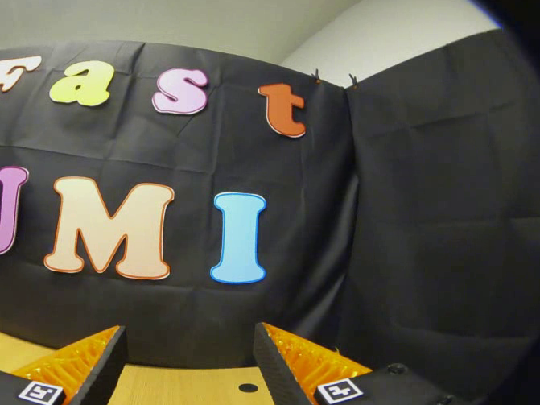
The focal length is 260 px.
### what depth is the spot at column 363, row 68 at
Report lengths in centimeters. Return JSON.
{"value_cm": 144.2}

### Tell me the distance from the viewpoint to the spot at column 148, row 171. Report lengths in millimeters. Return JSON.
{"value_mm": 681}

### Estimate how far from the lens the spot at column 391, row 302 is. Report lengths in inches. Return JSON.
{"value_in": 30.6}

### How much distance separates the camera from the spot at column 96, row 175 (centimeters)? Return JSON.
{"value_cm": 59.9}

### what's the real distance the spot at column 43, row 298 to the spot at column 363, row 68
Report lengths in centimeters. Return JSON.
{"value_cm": 210.1}

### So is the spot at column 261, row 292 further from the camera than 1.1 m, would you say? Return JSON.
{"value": false}

